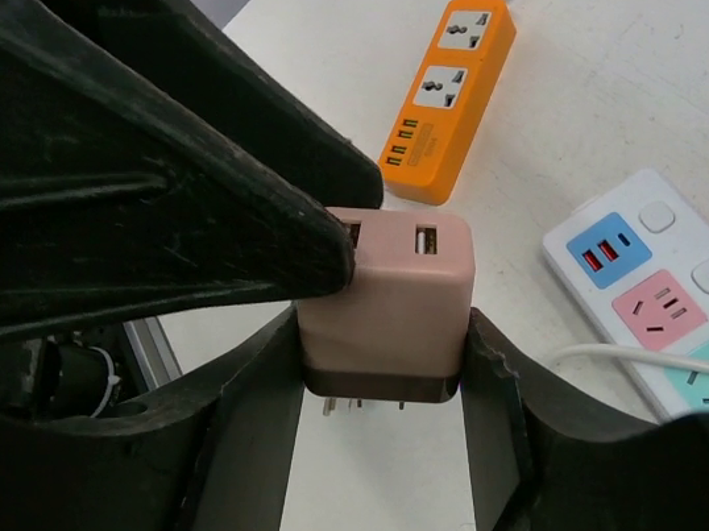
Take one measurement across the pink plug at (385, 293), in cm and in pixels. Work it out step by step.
True size: about 4.7 cm
Edges: (378, 399), (391, 211)
Size in the image = sqrt((391 - 378)^2 + (399 - 211)^2) = 188 px
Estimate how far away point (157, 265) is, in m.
0.094
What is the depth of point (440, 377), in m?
0.127
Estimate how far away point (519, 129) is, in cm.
36.9
